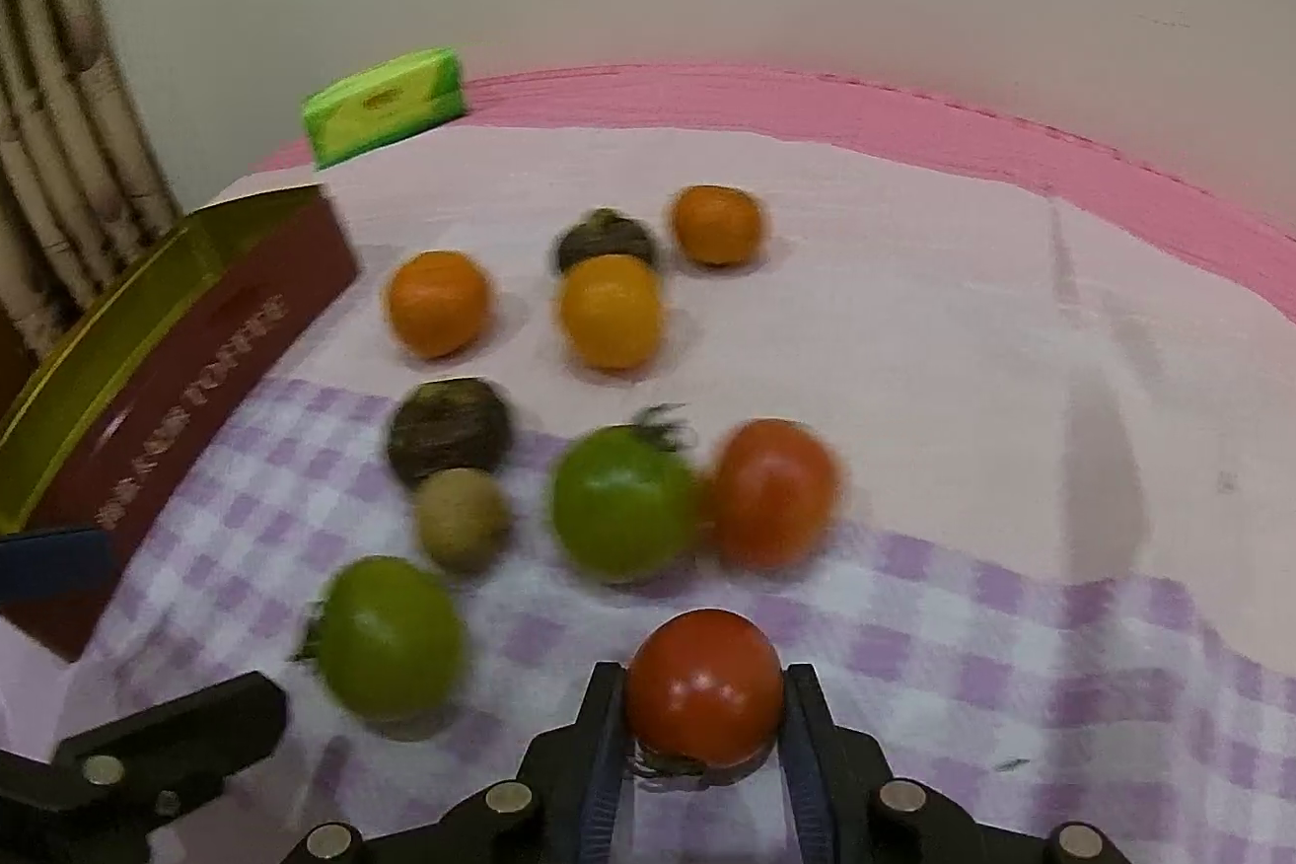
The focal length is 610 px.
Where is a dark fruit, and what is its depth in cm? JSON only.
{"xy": [450, 422], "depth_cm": 14.8}
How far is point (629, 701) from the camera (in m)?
0.10
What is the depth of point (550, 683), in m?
0.13
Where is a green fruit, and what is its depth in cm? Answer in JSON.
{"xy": [385, 640], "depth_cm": 10.6}
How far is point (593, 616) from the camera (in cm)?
13.8
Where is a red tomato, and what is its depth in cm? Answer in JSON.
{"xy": [702, 698], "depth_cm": 9.9}
